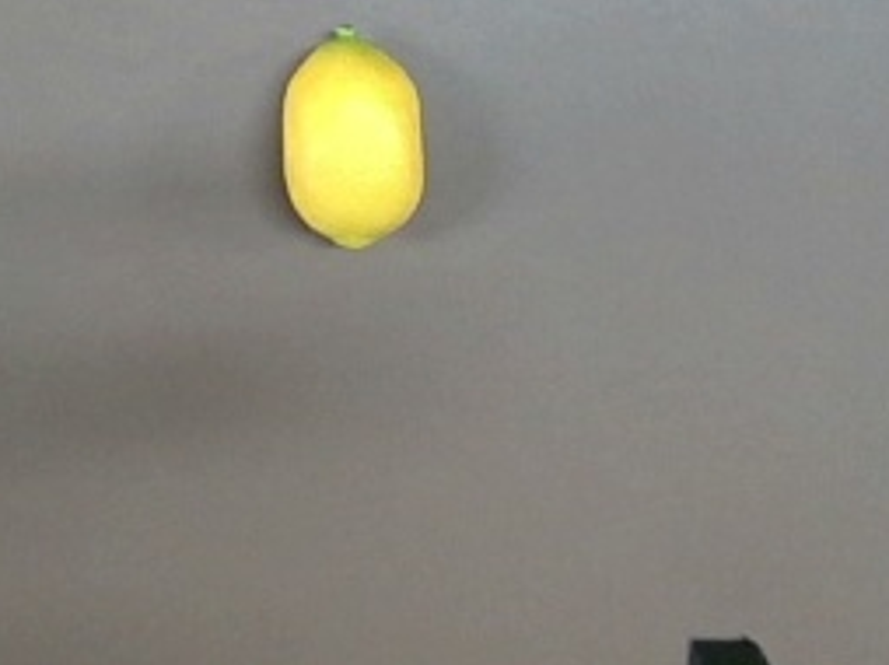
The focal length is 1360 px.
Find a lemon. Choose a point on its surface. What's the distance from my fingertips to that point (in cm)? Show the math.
Where the fingertips would meet: pixel (293, 663), depth ≈ 16.4 cm
Lemon: pixel (348, 103), depth ≈ 54.8 cm
Forward = object depth - fingertip depth = 54.8 - 16.4 = 38.4 cm
Right of the fingertips ≈ -0.3 cm
Down from the fingertips ≈ -8.7 cm
Distance = sqrt(forward^2 + right^2 + down^2) = sqrt(38.4^2 + (-0.3)^2 + (-8.7)^2) = 39.4 cm
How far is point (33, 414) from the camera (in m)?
0.626
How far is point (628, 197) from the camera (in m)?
0.607
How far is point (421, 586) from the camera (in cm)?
63.3
